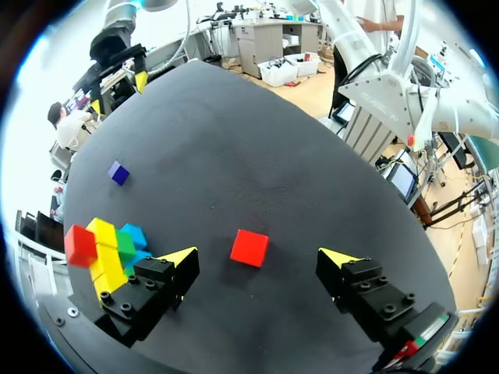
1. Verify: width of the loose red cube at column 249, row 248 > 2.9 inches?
nope
